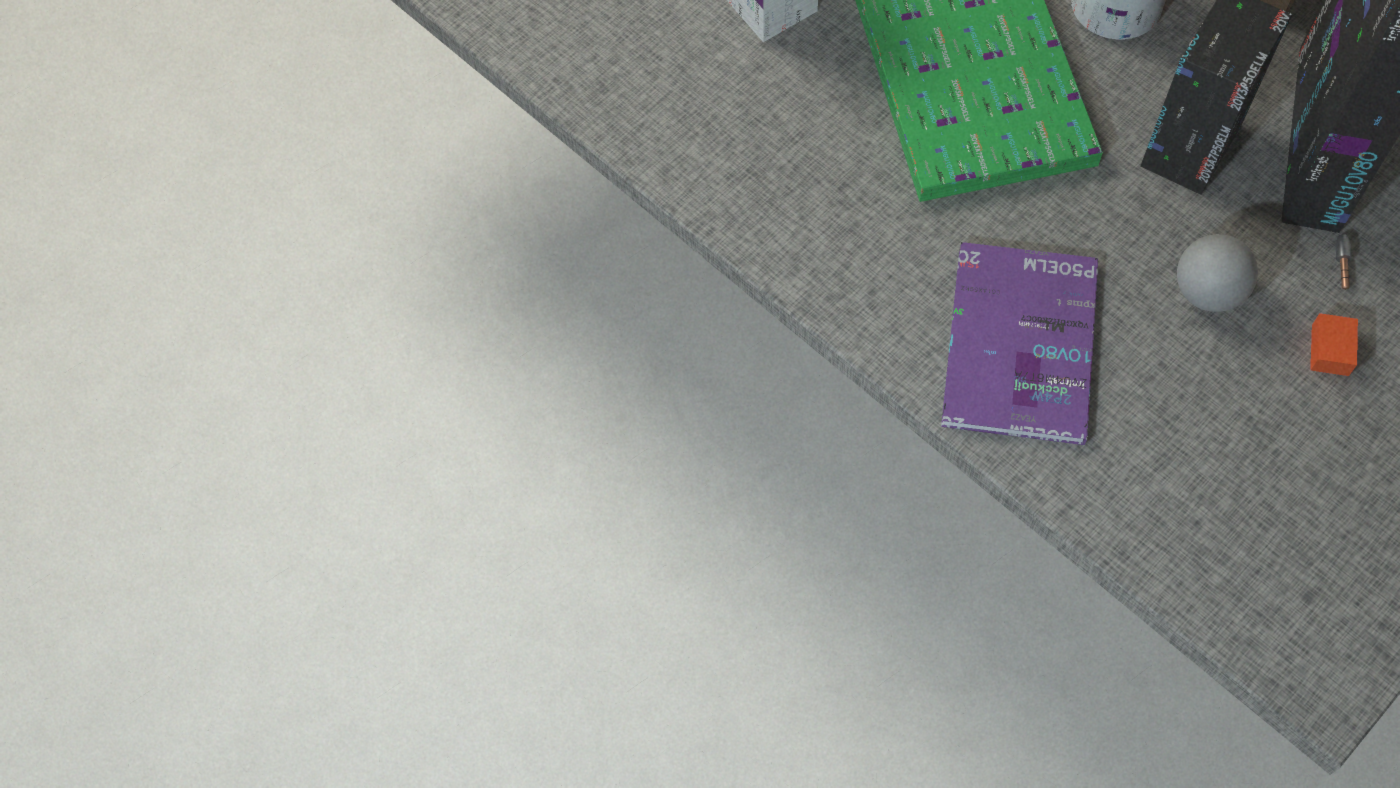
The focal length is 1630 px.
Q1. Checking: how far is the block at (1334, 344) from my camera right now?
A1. 1.38 m

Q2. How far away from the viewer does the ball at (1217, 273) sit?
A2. 1.37 m

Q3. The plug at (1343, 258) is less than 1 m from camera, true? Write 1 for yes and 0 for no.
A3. 0

